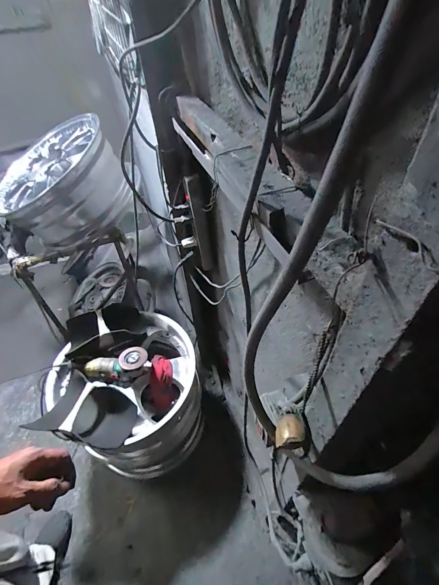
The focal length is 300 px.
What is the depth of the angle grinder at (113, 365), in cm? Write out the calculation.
Edges: (86, 375), (148, 355)
True span ≈ 21.6 cm
Apparent span = √((148 − 86)² + (375 − 355)²) = 65 px
Distance = focal length × true span ÷ apparent span = 300 × 21.6 ÷ 65 = 99.7 cm
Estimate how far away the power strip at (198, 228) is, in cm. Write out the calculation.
Edges: (190, 175), (209, 270)
True span ≈ 27.1 cm
Apparent span = √((209 − 190)² + (270 − 175)²) = 97 px
Distance = focal length × true span ÷ apparent span = 300 × 27.1 ÷ 97 = 83.8 cm
